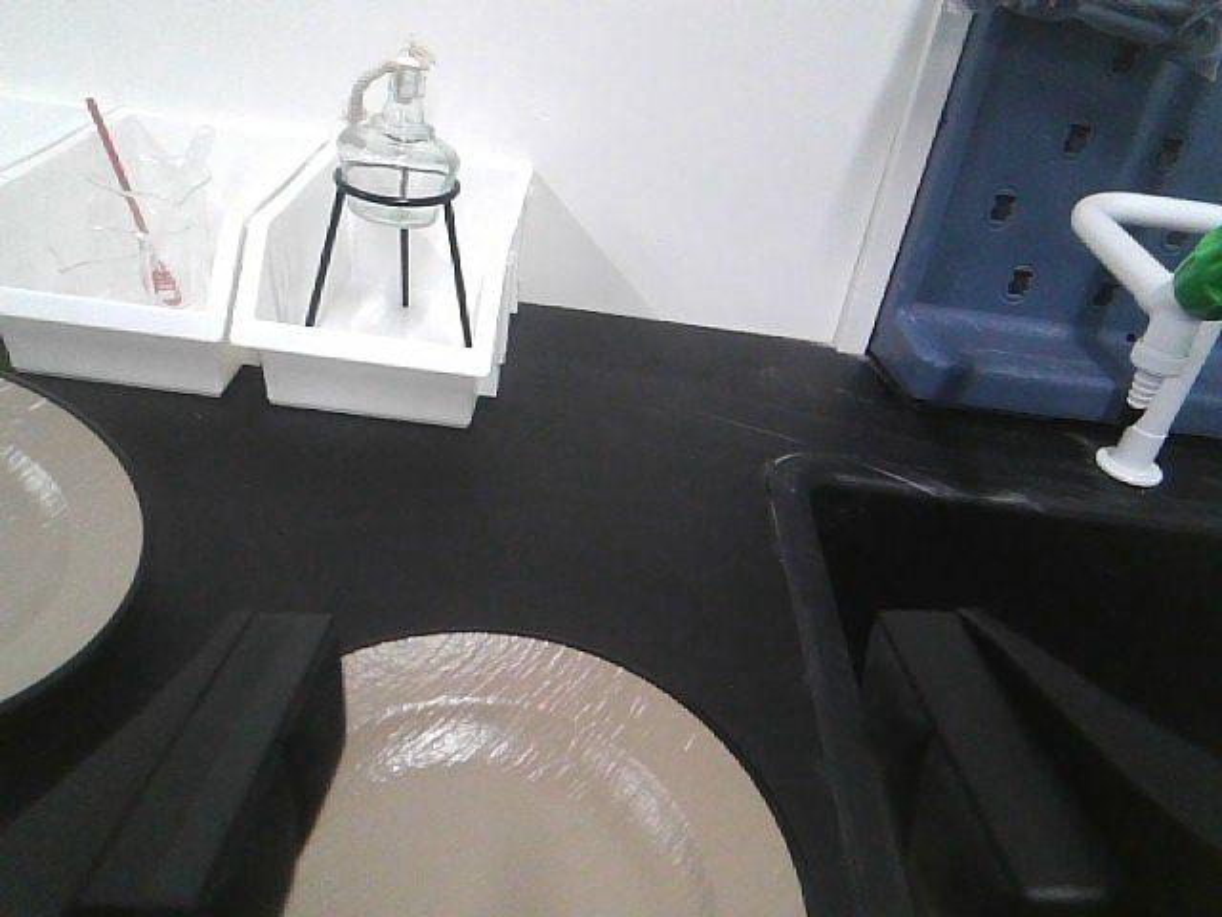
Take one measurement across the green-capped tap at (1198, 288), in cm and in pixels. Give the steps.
Physical size ≈ 3.4 cm
Edge pixels: (1198, 245), (1198, 318)
Size in the image = 318 − 245 = 73 px
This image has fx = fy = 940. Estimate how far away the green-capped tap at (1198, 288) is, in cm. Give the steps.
Distance from the camera = focal length × physical size ÷ size in the image = 940 × 3.4 ÷ 73 = 43.8 cm
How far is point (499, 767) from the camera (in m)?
0.364
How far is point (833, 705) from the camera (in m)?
0.453
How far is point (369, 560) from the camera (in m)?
0.497
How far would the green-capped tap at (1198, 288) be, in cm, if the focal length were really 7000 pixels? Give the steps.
Distance from the camera = focal length × physical size ÷ size in the image = 7000 × 3.4 ÷ 73 = 326.0 cm
